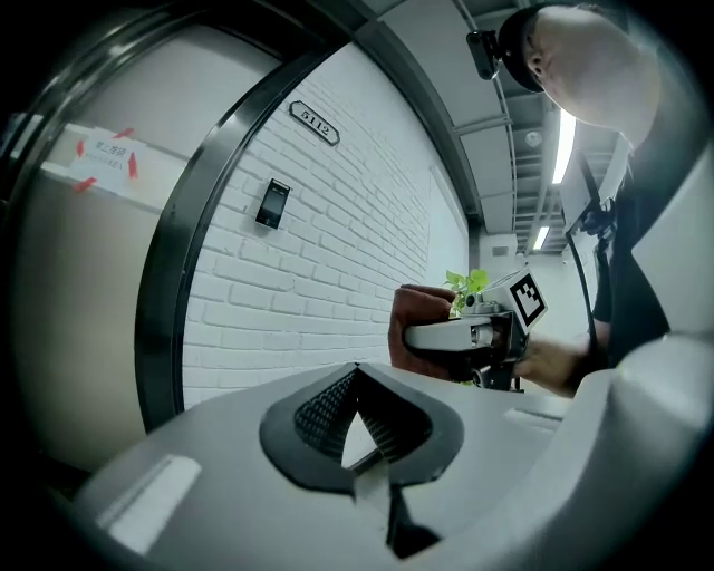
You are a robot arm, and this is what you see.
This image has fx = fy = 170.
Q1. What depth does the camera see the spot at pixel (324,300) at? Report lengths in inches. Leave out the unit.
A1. 25.0

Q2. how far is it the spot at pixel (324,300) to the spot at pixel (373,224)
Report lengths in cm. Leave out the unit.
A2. 47.1

